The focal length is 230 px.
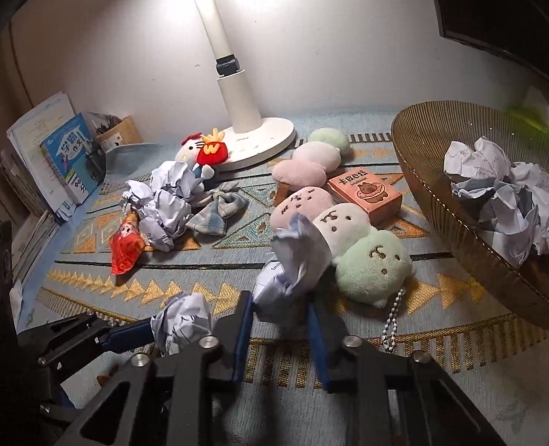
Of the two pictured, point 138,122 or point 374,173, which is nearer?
point 374,173

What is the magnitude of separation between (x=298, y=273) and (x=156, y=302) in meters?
0.14

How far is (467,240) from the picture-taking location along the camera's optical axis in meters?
0.07

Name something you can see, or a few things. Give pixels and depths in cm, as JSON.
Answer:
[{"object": "plaid bow", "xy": [214, 208], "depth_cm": 21.1}, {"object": "small orange box", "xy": [364, 194], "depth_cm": 17.3}, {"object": "brown ribbed bowl", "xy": [423, 149], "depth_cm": 17.5}, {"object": "Hello Kitty plush", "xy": [200, 152], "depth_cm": 25.4}, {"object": "red toy", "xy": [124, 247], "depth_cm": 19.9}]

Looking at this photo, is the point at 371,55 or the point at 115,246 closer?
the point at 115,246

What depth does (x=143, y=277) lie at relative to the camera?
0.20 m

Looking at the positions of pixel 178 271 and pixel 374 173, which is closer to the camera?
pixel 178 271

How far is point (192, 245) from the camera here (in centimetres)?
20.8

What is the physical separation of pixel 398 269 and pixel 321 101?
337mm

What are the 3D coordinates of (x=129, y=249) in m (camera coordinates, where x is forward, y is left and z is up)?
(0.197, 0.145, -0.024)

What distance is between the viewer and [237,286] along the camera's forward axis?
16.4 centimetres

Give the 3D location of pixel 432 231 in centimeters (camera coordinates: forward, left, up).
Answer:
(15.3, -12.6, -0.5)

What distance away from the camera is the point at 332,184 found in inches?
7.61

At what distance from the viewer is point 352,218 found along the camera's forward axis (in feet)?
0.47

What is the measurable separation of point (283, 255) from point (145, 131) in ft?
1.63

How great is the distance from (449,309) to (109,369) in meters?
0.26

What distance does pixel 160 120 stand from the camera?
1.358ft

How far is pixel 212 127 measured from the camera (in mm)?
419
